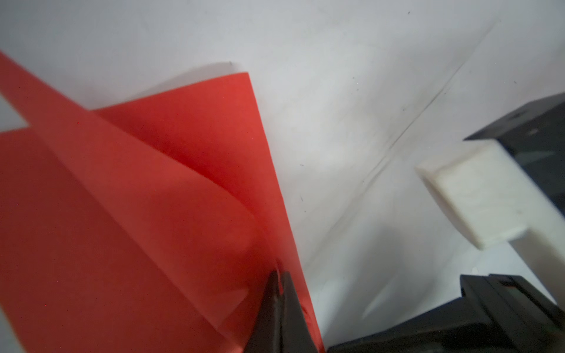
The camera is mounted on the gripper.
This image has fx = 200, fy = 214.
How much distance separates the camera from pixel 305,233 (centimetres)? No need to be exact. Just the number.
Answer: 10
What depth would a depth sensor at the camera report for pixel 265,158 (centimetres)? No need to be exact. Just the number.
Answer: 9
please estimate depth for pixel 425,328
[centimetres] No need to be exact. Just the number.
Answer: 10
Camera-wise, pixel 235,32 or pixel 363,85, which is closer?
Answer: pixel 235,32
What's the z-distance of pixel 263,85 from the camera (centimetres)? No need to be exact. Just the number.
Answer: 9
